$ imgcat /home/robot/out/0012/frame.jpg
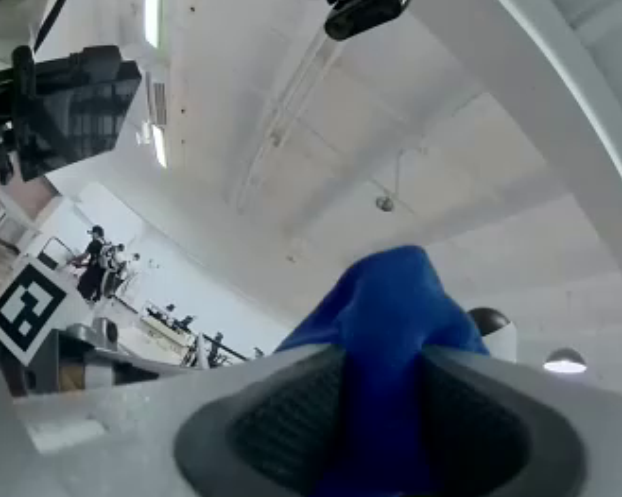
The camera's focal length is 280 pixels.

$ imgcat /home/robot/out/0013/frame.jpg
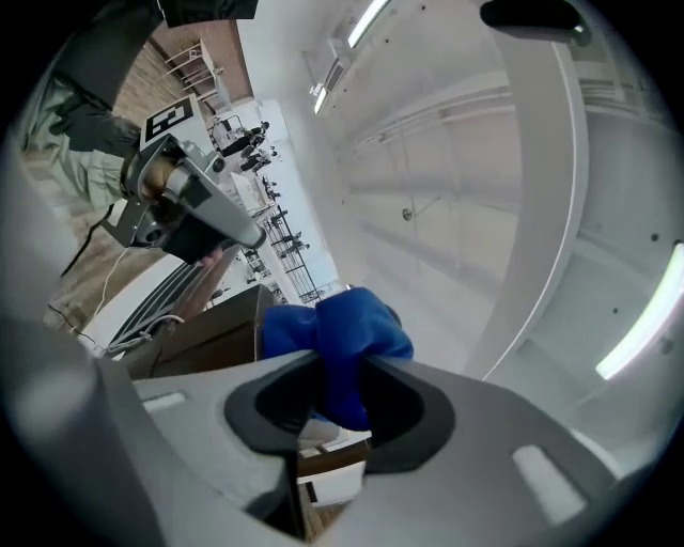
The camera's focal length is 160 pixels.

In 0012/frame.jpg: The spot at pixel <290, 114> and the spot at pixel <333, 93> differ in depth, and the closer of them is the spot at pixel <333, 93>.
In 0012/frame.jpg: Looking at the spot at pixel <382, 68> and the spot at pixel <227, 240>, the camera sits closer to the spot at pixel <382, 68>.
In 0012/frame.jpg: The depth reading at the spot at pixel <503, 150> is 2.16m.
